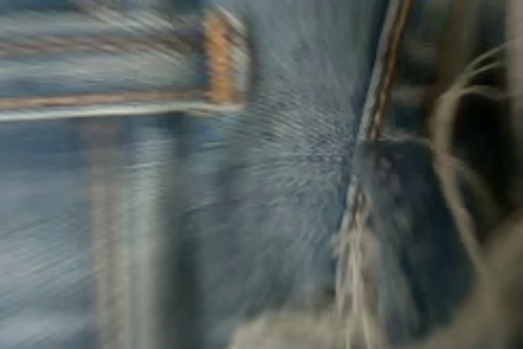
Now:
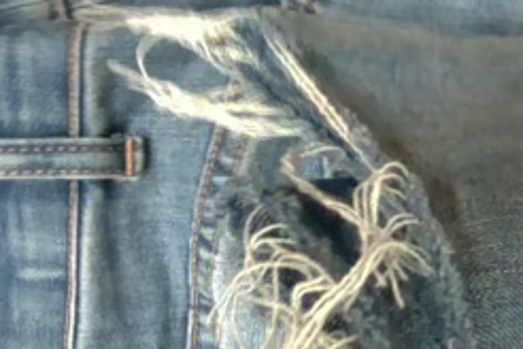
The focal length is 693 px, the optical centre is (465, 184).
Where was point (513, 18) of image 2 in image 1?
out of view
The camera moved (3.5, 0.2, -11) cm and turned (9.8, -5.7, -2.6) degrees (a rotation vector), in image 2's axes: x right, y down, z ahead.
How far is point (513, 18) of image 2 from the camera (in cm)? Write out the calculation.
Match in image 1: out of view, so can't triangulate
Depth by eye ≈ 23.6 cm
